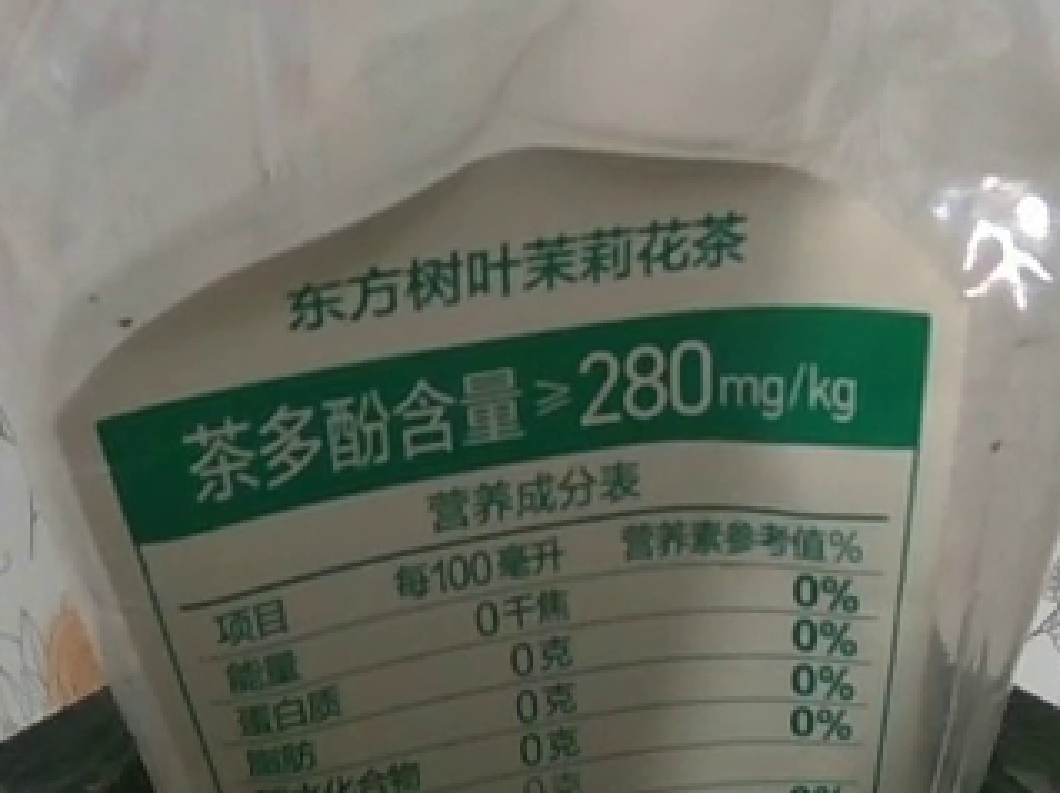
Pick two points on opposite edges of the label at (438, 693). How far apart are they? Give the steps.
Actual span ≈ 4.5 cm
Opposite edges: (161, 693), (925, 693)
Apparent span = 925 - 161 = 764 px
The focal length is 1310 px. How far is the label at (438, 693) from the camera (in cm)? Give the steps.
Distance from the camera = focal length · actual span / apparent span = 1310 · 4.5 / 764 = 7.7 cm
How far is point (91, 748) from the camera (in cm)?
9.2
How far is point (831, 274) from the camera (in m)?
0.064
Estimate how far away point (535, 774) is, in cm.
7.7
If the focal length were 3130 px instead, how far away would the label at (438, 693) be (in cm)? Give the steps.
Distance from the camera = focal length · actual span / apparent span = 3130 · 4.5 / 764 = 18.4 cm
